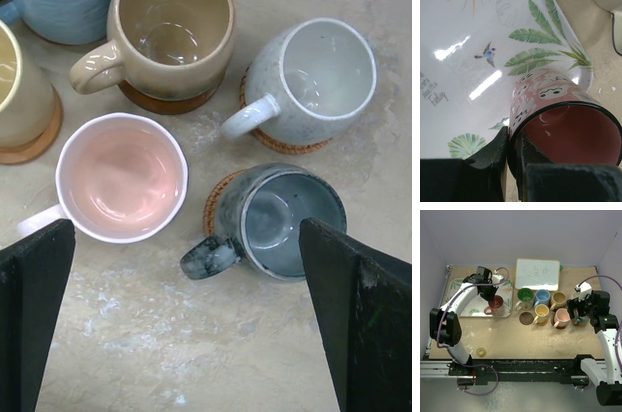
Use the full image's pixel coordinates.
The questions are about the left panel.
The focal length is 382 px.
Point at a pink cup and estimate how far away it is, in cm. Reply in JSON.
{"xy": [123, 177], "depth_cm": 34.0}
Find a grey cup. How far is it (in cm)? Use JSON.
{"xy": [289, 222], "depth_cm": 34.9}
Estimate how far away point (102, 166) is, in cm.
33.6
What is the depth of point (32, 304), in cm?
11.0
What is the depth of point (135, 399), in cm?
34.5
